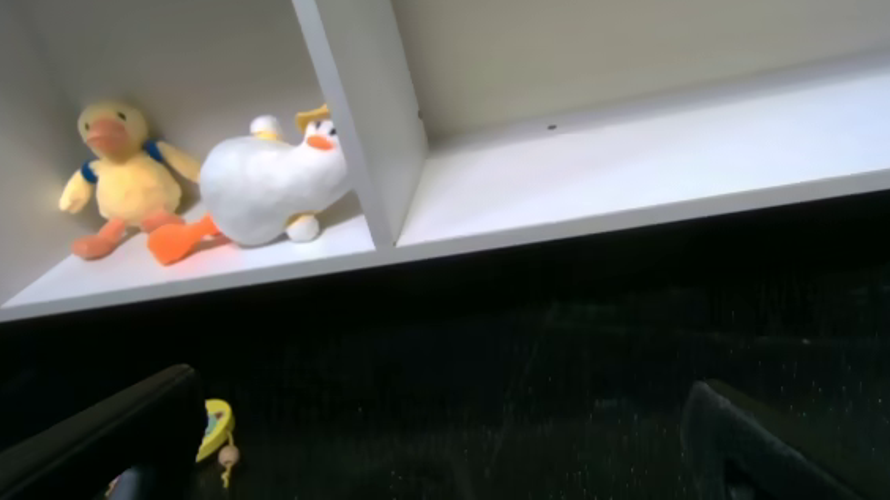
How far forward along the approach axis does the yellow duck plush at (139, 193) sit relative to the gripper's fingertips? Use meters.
Around 0.314 meters to go.
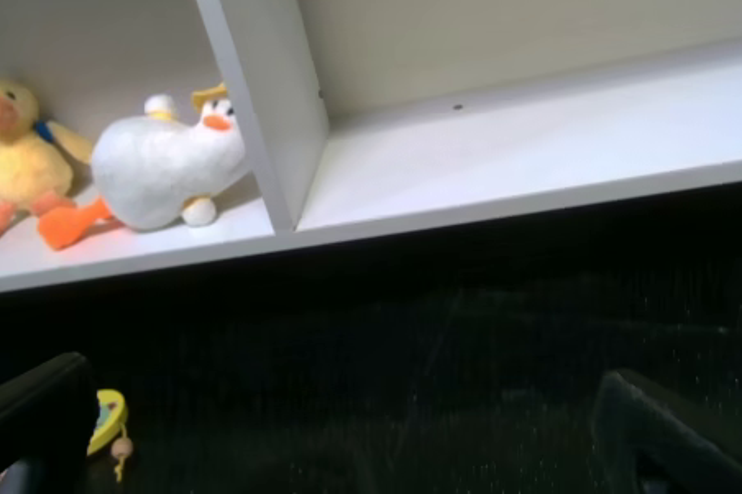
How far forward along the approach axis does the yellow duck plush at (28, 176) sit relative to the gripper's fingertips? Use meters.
Around 0.313 meters to go.
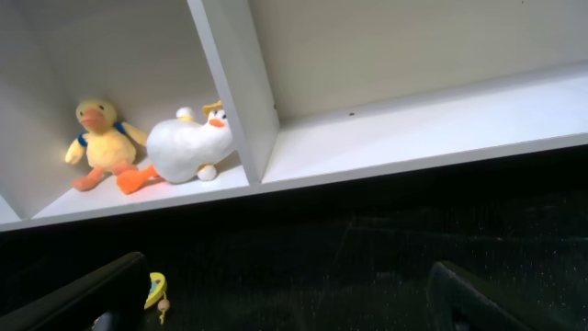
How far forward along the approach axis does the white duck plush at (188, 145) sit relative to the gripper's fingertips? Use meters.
Around 0.237 meters to go.
